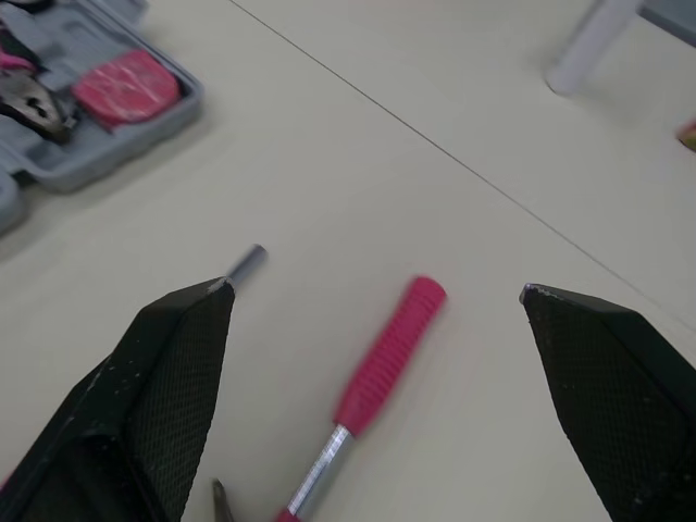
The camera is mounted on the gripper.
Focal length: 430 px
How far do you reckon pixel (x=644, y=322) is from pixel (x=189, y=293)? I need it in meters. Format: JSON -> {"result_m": 0.083}
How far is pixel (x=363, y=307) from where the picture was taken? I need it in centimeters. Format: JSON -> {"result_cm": 25.1}
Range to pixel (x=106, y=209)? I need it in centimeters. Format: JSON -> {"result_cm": 24.5}
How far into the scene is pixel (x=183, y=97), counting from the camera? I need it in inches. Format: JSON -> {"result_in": 10.9}
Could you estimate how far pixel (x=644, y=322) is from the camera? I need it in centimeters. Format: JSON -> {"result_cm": 7.1}
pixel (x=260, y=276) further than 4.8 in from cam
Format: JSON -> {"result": true}
